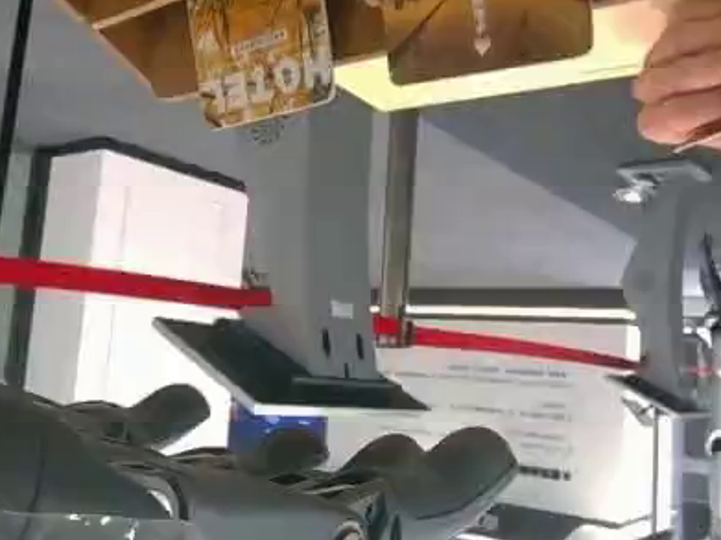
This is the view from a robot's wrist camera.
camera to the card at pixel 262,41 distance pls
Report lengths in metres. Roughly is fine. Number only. 0.23
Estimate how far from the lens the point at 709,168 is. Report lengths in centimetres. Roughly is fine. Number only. 333
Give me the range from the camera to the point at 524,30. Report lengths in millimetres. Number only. 184
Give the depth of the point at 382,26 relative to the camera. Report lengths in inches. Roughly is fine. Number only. 8
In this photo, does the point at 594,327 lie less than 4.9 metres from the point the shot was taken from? no
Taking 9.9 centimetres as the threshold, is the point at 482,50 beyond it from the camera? yes
